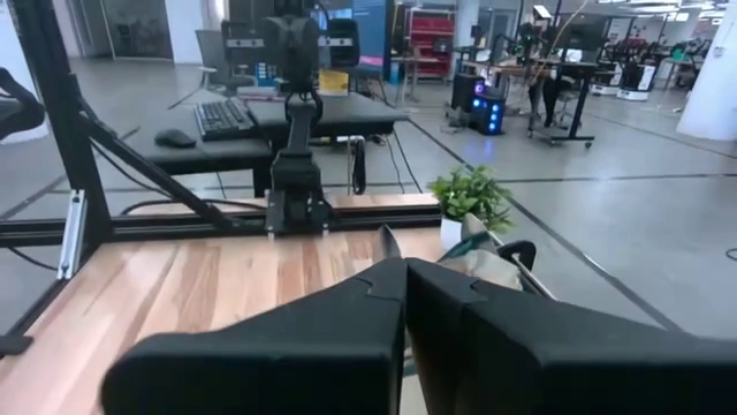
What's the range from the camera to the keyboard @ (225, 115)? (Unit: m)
Approximately 1.195 m

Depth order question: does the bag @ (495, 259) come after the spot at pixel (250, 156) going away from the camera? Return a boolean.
False

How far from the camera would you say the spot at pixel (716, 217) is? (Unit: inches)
Approximately 117.8 in

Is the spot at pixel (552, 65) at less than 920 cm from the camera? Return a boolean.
True

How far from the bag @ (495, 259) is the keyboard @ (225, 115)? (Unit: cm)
Approximately 103.2 cm

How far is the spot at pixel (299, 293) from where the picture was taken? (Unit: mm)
Approximately 593 mm

